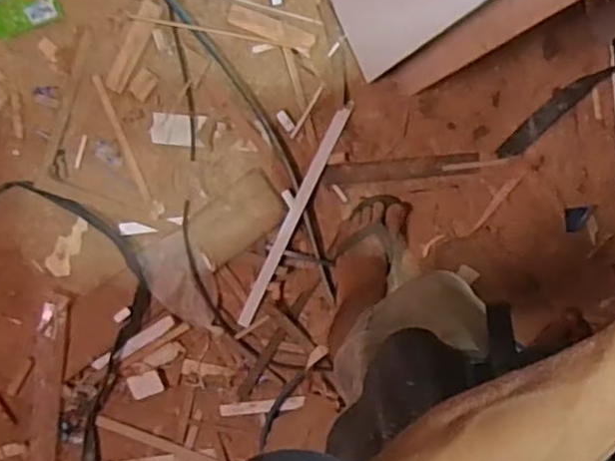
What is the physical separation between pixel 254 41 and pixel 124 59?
0.826 ft

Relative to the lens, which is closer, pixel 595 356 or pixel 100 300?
pixel 595 356

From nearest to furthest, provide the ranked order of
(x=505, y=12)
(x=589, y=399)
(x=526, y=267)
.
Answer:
(x=589, y=399) < (x=505, y=12) < (x=526, y=267)

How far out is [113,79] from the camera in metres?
1.299

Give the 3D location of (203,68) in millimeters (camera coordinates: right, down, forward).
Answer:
(-193, -309, 1271)

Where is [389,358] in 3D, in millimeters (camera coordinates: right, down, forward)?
(71, 108, 551)

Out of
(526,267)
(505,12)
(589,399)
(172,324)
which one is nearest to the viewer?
(589,399)

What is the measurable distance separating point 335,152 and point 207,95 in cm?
26.9

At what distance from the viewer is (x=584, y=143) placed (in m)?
1.155

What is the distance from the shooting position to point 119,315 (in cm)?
133.0

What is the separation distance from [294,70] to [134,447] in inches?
33.05

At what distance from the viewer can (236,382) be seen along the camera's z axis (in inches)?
52.68

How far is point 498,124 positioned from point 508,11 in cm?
35.2

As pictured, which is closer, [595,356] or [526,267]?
[595,356]

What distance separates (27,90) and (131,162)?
25.0 cm

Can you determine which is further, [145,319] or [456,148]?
[145,319]

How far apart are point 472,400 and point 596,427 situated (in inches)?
2.65

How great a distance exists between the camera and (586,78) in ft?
3.748

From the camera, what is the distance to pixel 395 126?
1.229 m

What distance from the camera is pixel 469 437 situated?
334 millimetres

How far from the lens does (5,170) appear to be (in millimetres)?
1335

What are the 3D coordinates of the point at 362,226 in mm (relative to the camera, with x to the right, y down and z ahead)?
(109, -9, 1240)

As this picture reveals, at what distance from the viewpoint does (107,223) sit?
1.325m
